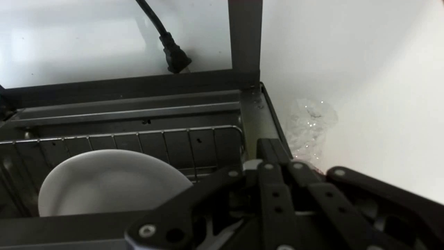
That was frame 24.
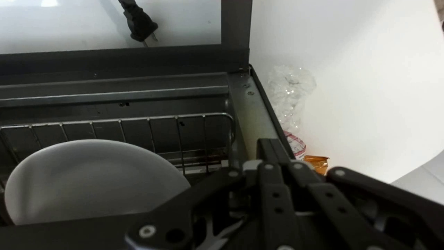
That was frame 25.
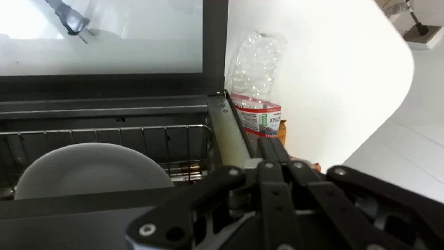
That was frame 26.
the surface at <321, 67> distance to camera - 37.3 centimeters
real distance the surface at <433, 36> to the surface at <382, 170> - 50.6 centimeters
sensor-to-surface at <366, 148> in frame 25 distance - 39.3 centimeters
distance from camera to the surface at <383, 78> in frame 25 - 32.8 centimeters
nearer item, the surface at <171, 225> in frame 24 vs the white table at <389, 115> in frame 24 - the surface at <171, 225> in frame 24
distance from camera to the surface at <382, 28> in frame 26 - 35.9 centimeters
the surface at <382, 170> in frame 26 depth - 84.9 centimeters
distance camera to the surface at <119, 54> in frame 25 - 24.2 centimeters
